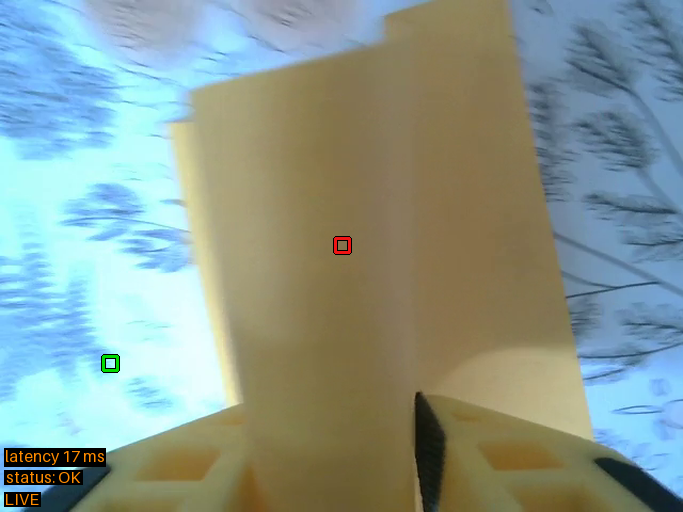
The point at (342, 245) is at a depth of 6 cm.
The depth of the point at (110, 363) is 15 cm.
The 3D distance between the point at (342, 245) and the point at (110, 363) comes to 13 cm.
